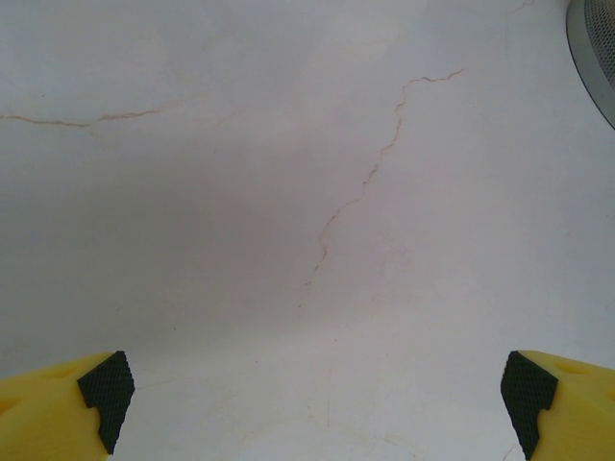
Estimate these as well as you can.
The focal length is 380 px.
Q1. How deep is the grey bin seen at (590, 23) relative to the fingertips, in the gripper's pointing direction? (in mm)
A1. Approx. 344 millimeters

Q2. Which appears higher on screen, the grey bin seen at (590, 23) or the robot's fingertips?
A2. The grey bin seen at (590, 23)

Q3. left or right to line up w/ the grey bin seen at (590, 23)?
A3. Right

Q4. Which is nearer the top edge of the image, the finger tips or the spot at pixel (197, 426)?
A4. The finger tips

